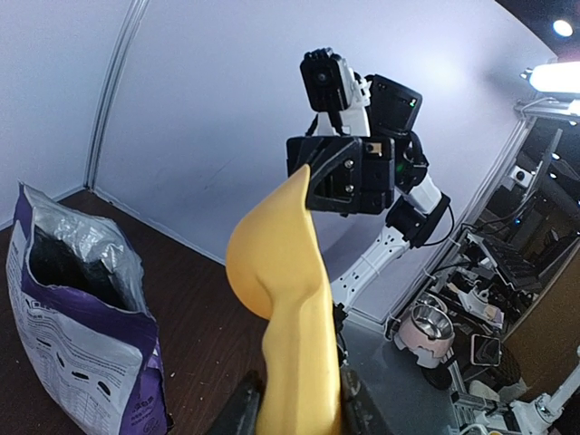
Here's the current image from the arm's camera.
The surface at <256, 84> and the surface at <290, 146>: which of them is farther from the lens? the surface at <256, 84>
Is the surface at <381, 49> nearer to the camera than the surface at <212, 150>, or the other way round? the surface at <381, 49>
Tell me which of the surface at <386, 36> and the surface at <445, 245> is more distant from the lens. the surface at <445, 245>
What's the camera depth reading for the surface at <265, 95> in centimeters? 67.1 cm
